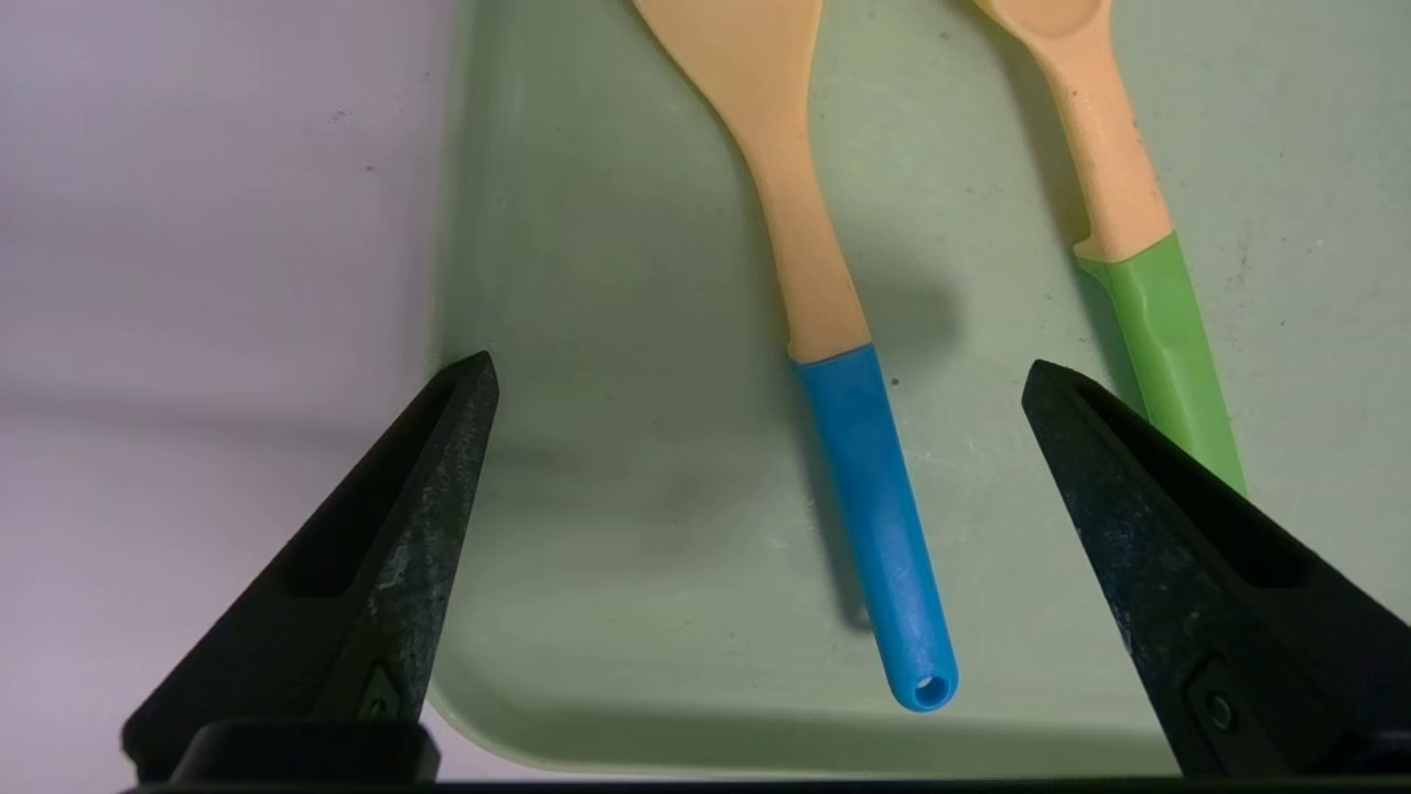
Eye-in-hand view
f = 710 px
Input: With a horizontal ruler's zero at the left edge of the photo, which has the larger reading, the blue handle near column 871, row 517 or the green handle near column 1169, row 342?
1) the blue handle 2) the green handle
Output: 2
Input: Looking at a see-through print of this image from behind, is the green handle near column 1169, row 342 to the right or left of the blue handle near column 871, row 517?
1) right 2) left
Output: 2
